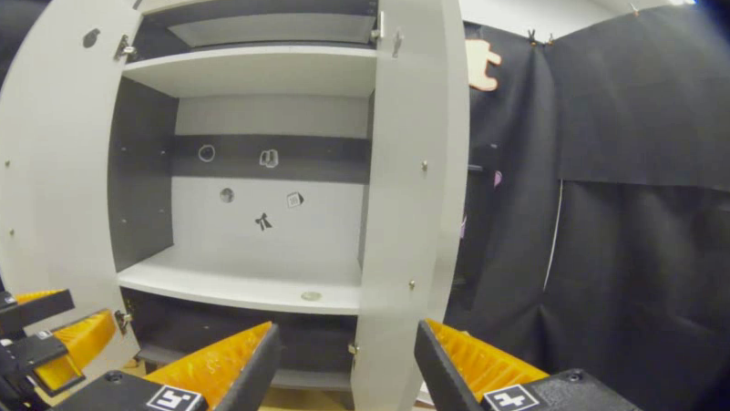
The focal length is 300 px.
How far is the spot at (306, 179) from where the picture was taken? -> It's 27.8 inches away.
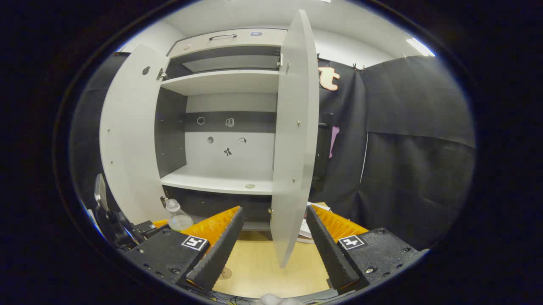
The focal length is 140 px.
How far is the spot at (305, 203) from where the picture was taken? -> It's 7.5 inches away.
